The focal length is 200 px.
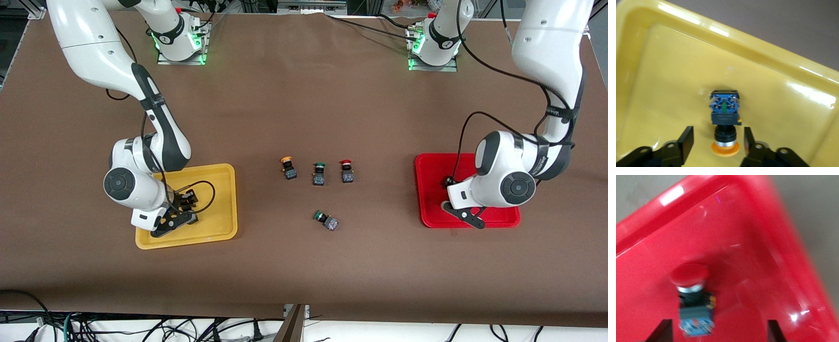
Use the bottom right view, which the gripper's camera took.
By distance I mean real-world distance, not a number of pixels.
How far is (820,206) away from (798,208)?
0.078 ft

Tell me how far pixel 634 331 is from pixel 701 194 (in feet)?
0.643

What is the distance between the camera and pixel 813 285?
21.7cm

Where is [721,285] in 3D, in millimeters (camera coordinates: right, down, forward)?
(-7, 33, 239)

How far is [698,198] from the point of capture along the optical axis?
19.1 cm

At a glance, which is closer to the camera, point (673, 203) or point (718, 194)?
point (673, 203)

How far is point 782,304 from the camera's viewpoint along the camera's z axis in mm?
250

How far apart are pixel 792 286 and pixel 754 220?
0.314ft

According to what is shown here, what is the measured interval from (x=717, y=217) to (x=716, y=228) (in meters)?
0.012

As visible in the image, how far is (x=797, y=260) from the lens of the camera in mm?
207

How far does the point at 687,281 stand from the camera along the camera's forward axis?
204 mm

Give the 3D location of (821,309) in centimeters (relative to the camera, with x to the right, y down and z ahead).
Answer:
(10.9, 6.0, 23.0)

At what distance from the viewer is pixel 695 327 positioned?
223mm

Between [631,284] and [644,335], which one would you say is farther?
[644,335]

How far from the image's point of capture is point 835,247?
0.745 ft

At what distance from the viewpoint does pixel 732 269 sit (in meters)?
0.231

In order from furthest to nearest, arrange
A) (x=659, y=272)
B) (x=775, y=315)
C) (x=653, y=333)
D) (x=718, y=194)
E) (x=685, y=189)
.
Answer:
(x=775, y=315), (x=659, y=272), (x=718, y=194), (x=685, y=189), (x=653, y=333)

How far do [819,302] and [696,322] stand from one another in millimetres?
142

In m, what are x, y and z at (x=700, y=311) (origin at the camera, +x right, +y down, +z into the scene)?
(-0.029, 0.057, 0.215)

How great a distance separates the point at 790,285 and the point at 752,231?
0.085 m

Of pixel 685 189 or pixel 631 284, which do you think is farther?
pixel 631 284

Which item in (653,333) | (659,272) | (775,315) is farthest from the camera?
(775,315)

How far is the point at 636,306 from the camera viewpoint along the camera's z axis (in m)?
0.246
